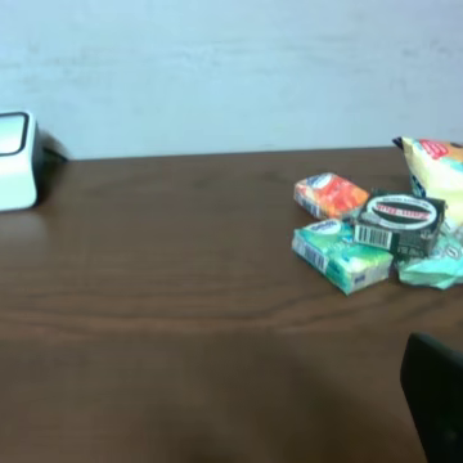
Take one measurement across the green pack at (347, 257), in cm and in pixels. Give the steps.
True size ≈ 7.7 cm
Edges: (308, 226), (378, 281)
Size in pixels = √((378 − 308)² + (281 − 226)²) = 89 px
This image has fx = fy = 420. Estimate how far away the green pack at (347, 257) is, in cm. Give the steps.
Depth = focal length × true size / size in pixels = 420 × 7.7 / 89 = 36.3 cm
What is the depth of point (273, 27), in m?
0.506
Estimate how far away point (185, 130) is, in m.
0.587
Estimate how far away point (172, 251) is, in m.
0.423
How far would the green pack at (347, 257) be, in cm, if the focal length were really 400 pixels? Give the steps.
Depth = focal length × true size / size in pixels = 400 × 7.7 / 89 = 34.6 cm
